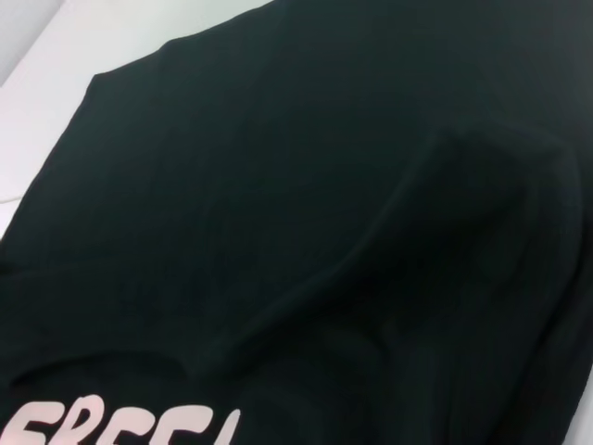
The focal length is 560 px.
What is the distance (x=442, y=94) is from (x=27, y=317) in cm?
34.4

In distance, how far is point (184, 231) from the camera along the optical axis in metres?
0.399

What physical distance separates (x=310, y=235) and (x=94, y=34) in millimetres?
622

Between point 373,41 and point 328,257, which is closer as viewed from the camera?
point 328,257

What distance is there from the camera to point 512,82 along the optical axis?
32.2 cm

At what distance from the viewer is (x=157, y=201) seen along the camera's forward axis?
44.3 centimetres

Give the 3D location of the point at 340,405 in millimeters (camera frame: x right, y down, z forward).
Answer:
(17, 82, 255)

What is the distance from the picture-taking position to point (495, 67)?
1.105 feet

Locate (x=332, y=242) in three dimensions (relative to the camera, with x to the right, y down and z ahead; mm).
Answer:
(17, 10, 318)

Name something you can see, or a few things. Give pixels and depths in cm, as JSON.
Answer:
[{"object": "shirt", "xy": [279, 186], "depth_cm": 37.5}]

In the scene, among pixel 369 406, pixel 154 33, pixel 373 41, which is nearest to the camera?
pixel 369 406

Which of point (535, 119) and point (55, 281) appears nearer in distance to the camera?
point (535, 119)

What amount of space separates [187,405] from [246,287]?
0.072 m

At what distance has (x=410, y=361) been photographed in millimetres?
249

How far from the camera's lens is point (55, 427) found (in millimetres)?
343

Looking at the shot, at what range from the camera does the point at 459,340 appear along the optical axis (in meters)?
0.244

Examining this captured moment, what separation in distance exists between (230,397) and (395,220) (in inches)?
4.90

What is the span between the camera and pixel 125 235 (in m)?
0.436
